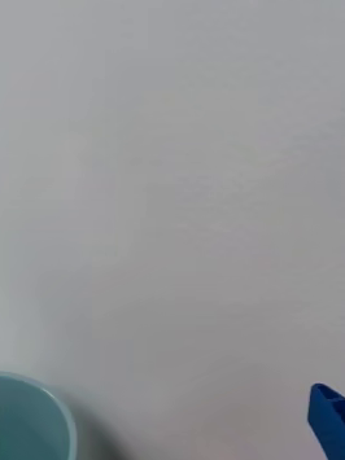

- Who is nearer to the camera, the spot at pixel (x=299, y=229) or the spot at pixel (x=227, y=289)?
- the spot at pixel (x=299, y=229)
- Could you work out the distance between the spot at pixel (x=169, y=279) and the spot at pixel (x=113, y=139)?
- around 6.8 centimetres
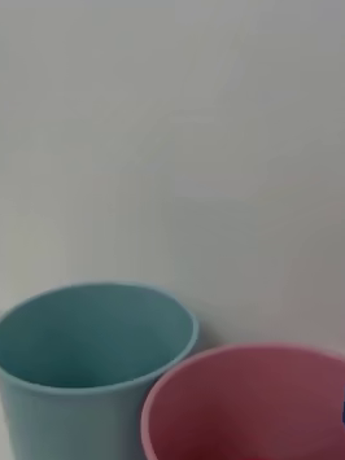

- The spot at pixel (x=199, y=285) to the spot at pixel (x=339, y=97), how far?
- around 20.0 centimetres
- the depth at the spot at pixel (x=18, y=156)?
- around 62.9 centimetres
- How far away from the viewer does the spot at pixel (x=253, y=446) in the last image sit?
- around 39.1 centimetres
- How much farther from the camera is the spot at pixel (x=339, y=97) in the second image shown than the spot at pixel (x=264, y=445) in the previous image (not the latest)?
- 8.2 centimetres
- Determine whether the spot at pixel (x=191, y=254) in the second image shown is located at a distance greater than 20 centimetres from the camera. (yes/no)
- yes
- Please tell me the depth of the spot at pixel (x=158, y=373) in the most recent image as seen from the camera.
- around 33.3 centimetres
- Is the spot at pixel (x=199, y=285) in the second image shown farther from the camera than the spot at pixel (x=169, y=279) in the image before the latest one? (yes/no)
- yes
